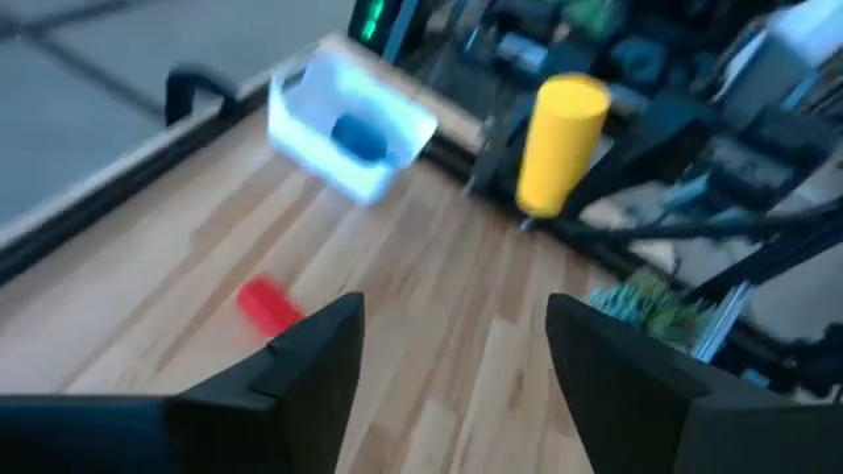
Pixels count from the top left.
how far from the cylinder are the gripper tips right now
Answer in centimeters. 11.3
